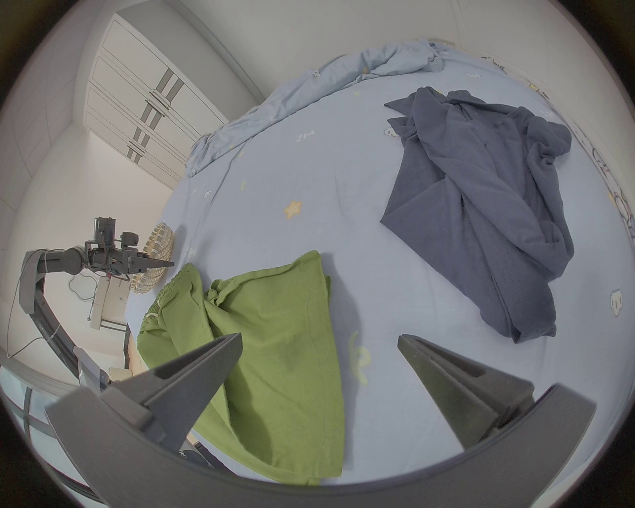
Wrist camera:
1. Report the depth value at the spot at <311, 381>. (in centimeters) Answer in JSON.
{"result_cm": 15.3}
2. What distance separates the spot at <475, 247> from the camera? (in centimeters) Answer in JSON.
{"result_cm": 12.1}
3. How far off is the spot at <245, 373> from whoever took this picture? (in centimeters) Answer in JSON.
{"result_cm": 18.7}
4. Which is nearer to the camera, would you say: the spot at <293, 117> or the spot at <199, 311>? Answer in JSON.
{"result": "spot at <199, 311>"}
